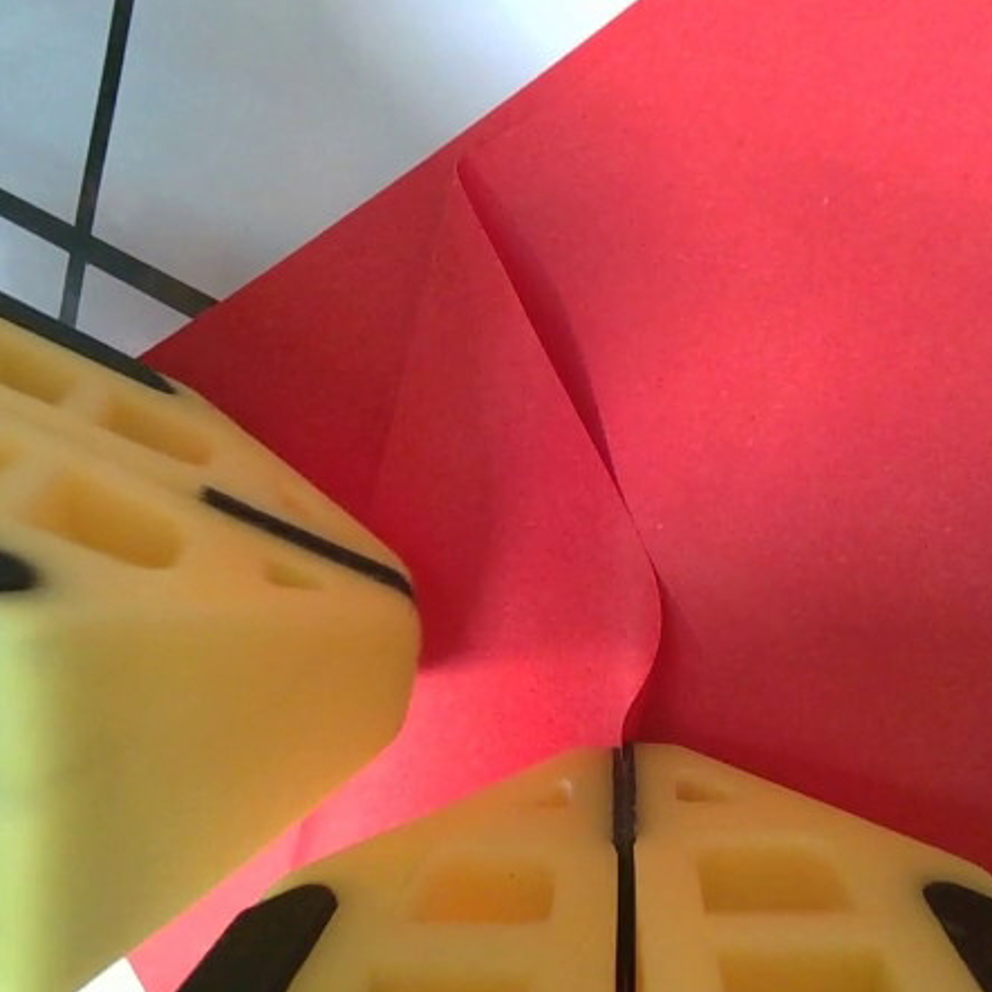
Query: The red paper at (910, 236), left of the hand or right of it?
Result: right
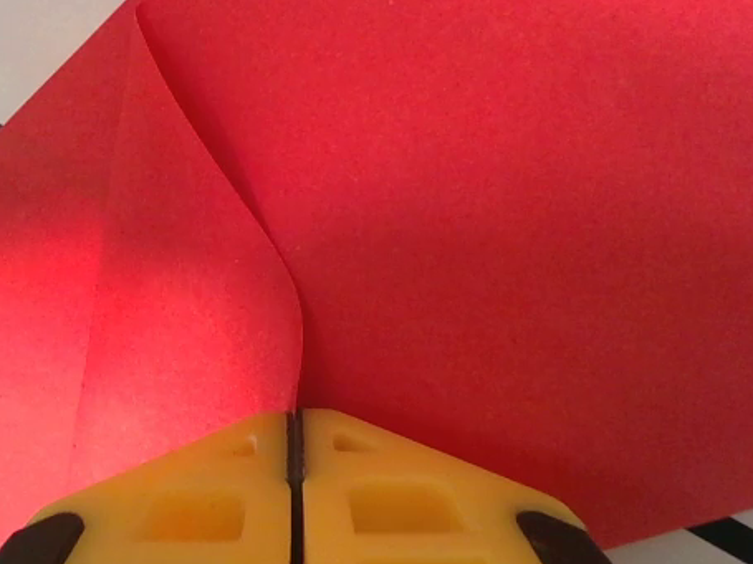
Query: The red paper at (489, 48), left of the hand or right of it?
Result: right
